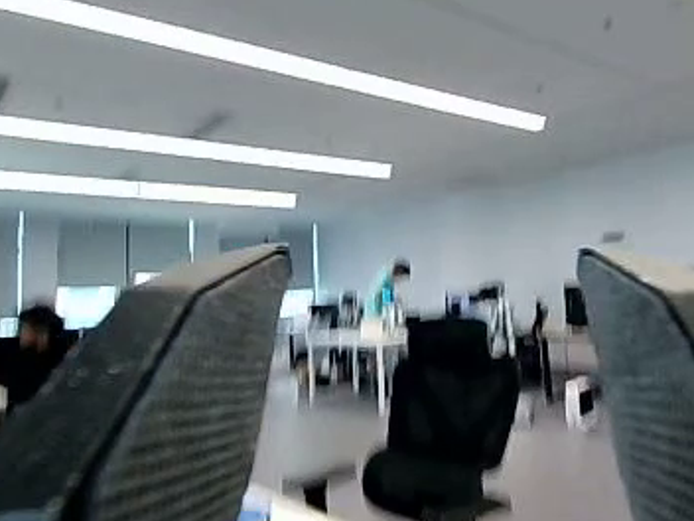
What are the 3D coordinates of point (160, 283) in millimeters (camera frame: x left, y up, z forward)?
(23, -3, 78)

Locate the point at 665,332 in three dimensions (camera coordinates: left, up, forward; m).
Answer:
(-0.036, -0.008, 0.064)

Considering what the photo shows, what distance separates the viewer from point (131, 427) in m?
0.062

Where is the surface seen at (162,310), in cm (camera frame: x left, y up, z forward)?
(2.1, -0.6, 7.3)

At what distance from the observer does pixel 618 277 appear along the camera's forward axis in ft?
0.253

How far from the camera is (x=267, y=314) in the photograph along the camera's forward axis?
94mm

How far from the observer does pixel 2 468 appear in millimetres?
59

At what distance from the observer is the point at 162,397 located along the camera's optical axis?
0.066 meters

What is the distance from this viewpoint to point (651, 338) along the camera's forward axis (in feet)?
0.221

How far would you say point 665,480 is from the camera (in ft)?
0.217

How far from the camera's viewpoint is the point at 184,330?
7.1cm

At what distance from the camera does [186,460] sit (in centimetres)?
7.1

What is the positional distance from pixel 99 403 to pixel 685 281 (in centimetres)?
6.6
